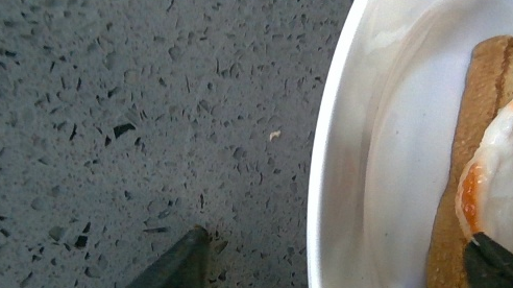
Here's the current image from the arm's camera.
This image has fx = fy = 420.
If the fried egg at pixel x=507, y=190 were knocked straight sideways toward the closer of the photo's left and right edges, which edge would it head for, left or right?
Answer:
right
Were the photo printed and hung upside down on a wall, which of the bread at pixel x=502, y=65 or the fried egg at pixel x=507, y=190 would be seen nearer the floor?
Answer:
the bread
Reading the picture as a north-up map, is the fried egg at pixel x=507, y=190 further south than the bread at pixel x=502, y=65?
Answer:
yes
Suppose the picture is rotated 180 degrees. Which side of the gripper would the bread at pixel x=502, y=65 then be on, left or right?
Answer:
left
